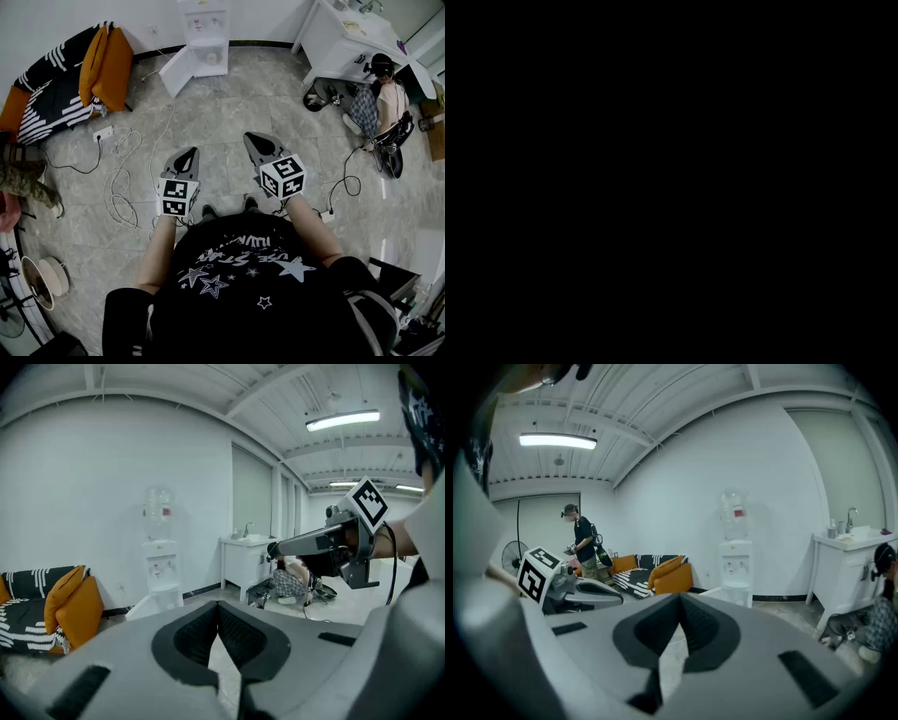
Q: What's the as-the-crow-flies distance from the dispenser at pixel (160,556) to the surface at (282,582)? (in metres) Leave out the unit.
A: 1.449
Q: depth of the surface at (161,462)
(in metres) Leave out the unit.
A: 1.063
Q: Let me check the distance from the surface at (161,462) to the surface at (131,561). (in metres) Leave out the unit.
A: 1.149
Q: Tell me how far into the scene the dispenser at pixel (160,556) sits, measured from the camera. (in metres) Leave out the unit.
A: 0.854
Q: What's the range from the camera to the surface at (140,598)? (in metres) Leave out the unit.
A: 1.058
